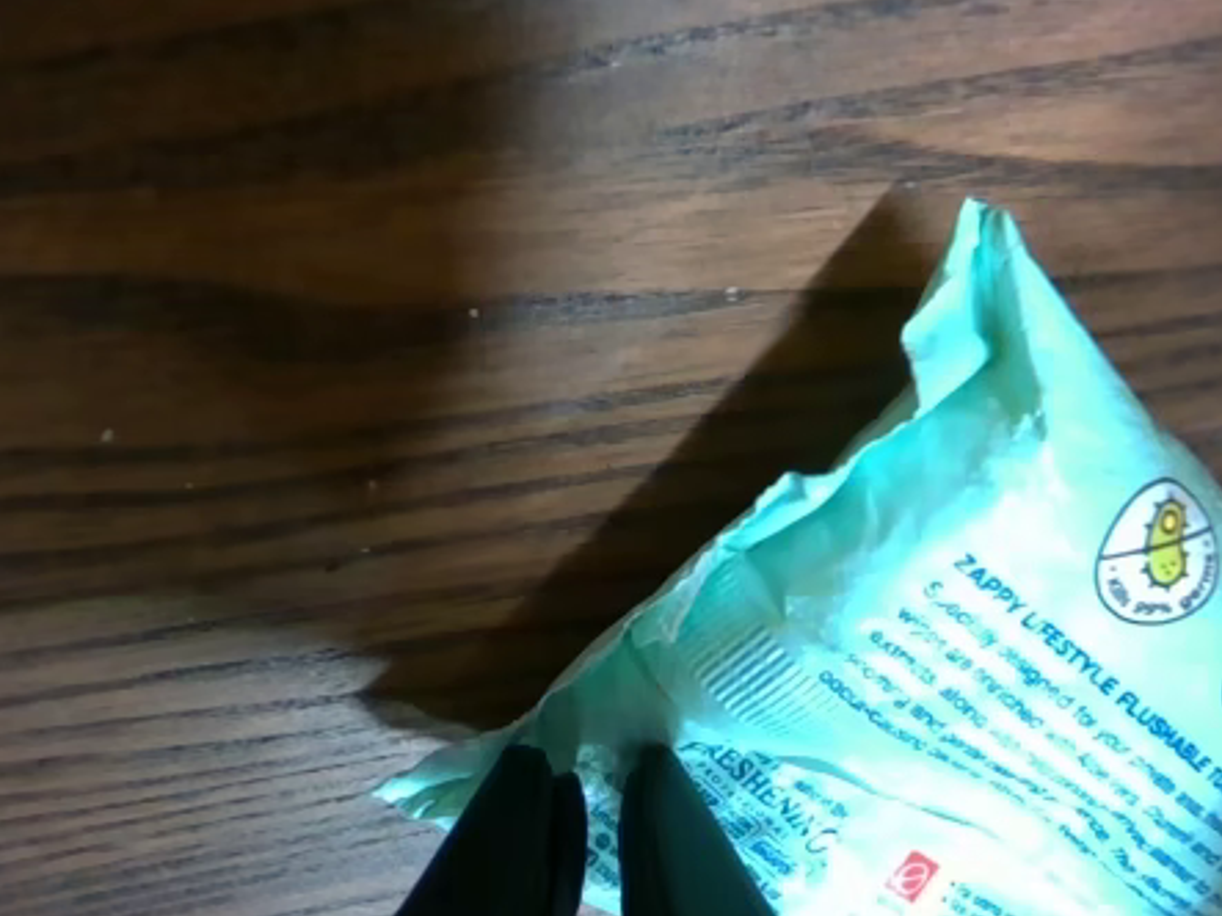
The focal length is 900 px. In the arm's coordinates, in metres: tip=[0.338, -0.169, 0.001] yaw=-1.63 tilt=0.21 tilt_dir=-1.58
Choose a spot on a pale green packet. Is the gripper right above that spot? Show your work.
Pale green packet: at (1055, 754)
Spot straight below the gripper: (561, 794)
Offset right in the picture ~ 0.044 m
Offset up in the picture ~ 0.013 m
Picture right, in the arm's axes = (cos(yaw), sin(yaw)) = (cos(-1.63), sin(-1.63)) = (-0.059, -0.998)
Picture up, in the arm's axes = (-sin(yaw), cos(yaw)) = (0.998, -0.059)
Move = offset right * picture right + offset up * picture up = 0.044 * (-0.059, -0.998) + 0.013 * (0.998, -0.059) = (0.010, -0.045) m
Target = tip + move = (0.338, -0.169) + (0.010, -0.045) = (0.348, -0.214) m
Length of the move = sqrt(0.010**2 + (-0.045)**2) = 0.046 m
Lined up (within 0.02 m)? 0.046 >= 0.02, so no
